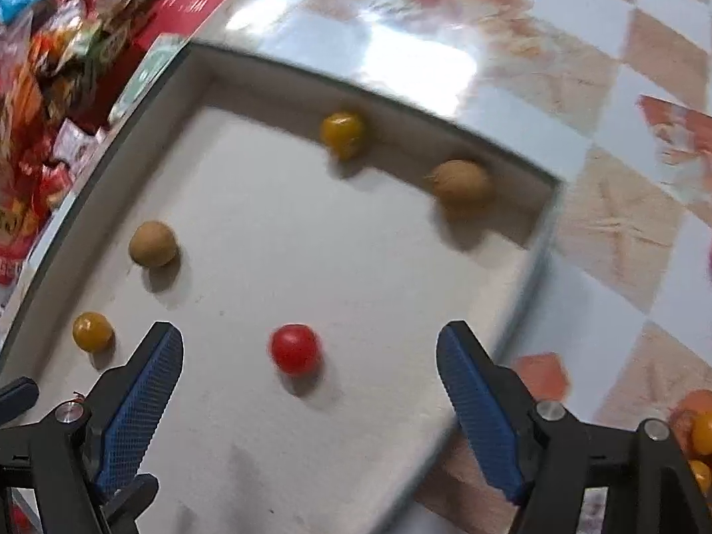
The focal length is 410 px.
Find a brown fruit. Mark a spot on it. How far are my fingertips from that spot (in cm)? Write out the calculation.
Where the fingertips would meet: at (312, 334), depth ≈ 12.9 cm
Brown fruit: at (153, 246), depth ≈ 18.9 cm
Ahead = object depth - fingertip depth = 18.9 - 12.9 = 6.0 cm
Right of the fingertips ≈ -7.7 cm
Down from the fingertips ≈ -2.4 cm
Straight-line distance = √(ahead² + right² + down²) = √(6.0² + (-7.7)² + (-2.4)²) = 10.1 cm
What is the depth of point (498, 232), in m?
0.169
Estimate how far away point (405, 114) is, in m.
0.169
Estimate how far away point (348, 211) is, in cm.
19.1
